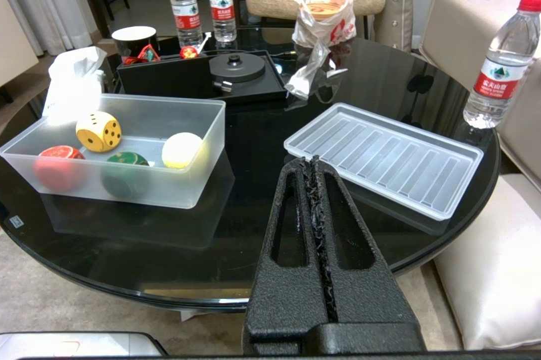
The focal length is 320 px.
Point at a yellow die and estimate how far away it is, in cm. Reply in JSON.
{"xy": [98, 131], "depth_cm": 49.6}
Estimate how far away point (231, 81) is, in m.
0.710
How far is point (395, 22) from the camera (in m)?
1.518
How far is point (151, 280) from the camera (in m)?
0.356
